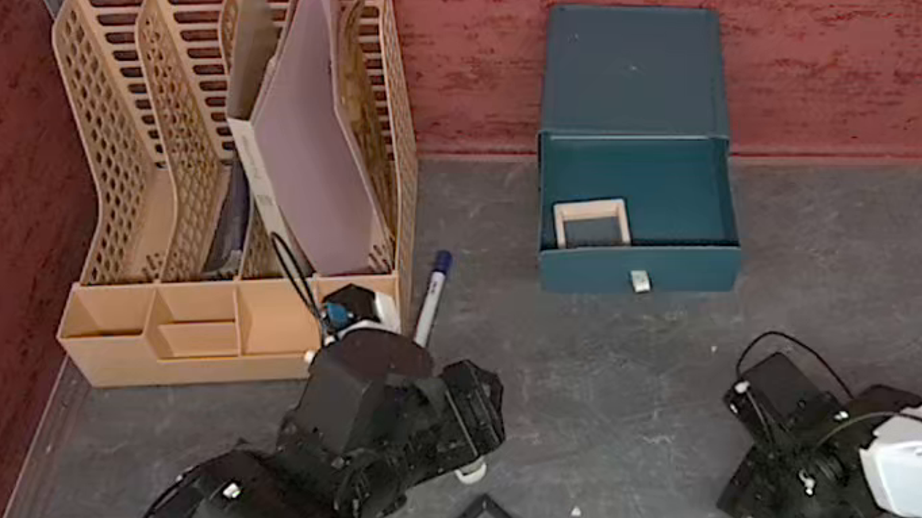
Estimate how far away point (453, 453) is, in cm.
67.5
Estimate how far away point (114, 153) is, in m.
1.10
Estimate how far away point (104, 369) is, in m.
1.02
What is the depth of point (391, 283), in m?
1.00
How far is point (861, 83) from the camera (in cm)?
118.4
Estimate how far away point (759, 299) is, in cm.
109.9
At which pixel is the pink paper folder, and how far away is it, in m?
(311, 122), 0.854 m
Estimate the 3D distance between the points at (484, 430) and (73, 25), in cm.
65.9
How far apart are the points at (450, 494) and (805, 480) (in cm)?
39.9
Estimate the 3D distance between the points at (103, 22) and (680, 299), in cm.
69.5
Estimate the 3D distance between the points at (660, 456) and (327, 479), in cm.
48.9
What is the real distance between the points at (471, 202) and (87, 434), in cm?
49.0
